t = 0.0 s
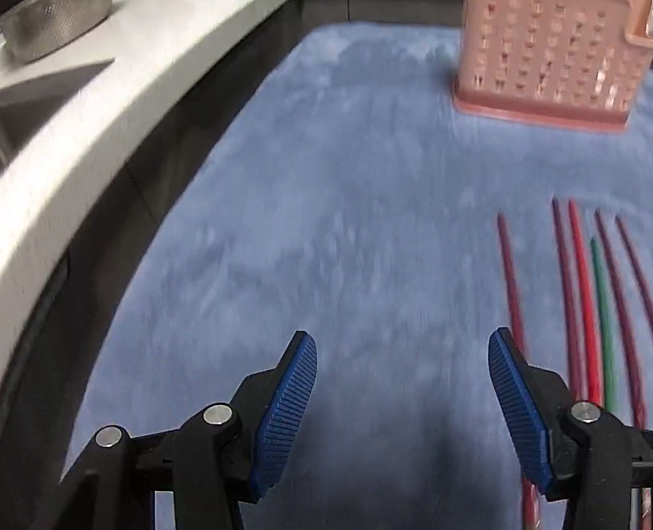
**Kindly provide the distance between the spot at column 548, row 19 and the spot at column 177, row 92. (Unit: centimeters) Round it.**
35 centimeters

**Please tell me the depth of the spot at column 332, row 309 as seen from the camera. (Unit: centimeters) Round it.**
23 centimeters

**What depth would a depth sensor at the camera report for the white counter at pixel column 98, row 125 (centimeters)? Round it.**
28 centimeters

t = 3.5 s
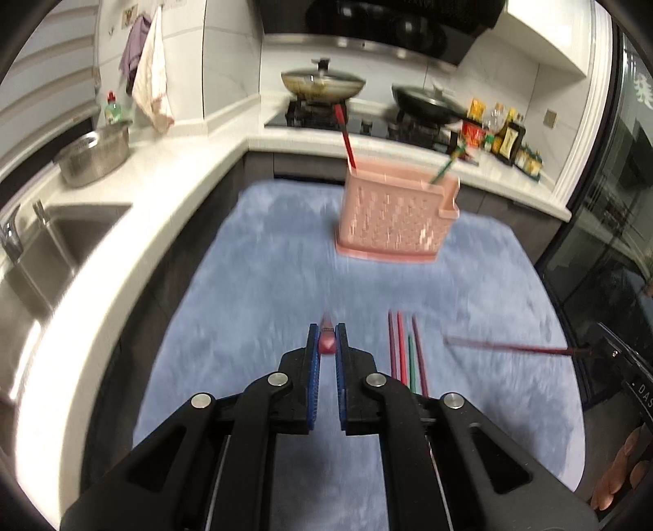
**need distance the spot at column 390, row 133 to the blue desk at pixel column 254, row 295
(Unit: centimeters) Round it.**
71 centimeters

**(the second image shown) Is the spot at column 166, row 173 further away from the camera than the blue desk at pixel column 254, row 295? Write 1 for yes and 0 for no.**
1

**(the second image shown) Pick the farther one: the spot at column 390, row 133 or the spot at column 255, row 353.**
the spot at column 390, row 133

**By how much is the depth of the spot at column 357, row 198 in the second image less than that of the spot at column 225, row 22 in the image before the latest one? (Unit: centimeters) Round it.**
6 centimeters

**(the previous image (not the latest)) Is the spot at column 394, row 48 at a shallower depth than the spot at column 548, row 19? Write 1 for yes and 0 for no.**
0

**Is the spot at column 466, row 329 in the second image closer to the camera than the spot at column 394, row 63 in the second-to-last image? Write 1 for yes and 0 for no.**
1

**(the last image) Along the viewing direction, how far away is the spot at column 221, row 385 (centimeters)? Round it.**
25 centimeters

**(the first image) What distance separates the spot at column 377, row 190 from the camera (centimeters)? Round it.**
28 centimeters

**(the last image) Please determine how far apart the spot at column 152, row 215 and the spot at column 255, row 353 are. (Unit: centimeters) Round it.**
28 centimeters

